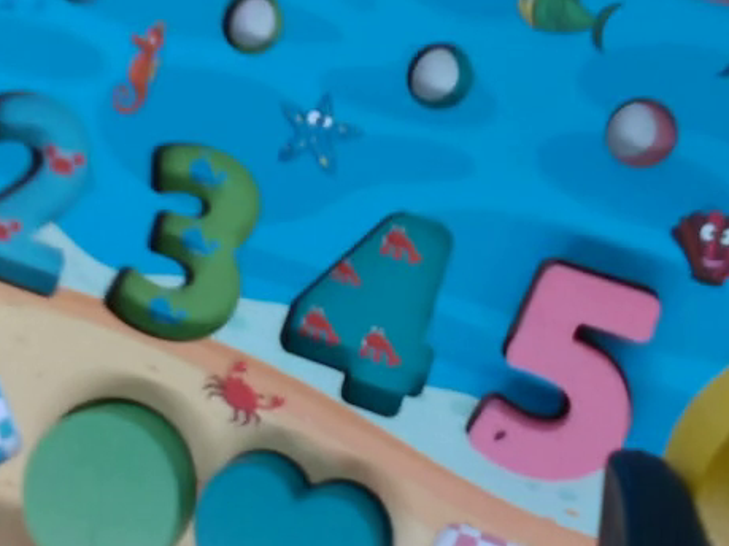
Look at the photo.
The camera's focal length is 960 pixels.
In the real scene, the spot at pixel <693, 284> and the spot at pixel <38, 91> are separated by 13.3 cm, point to point.
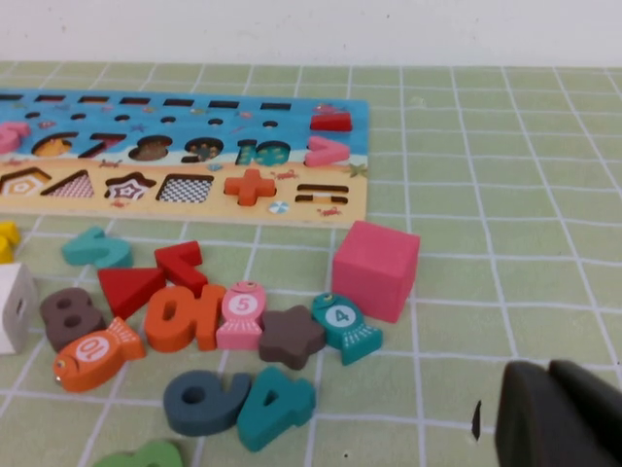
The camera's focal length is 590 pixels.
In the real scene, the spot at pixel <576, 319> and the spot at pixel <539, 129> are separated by 23.0 cm, point to point.
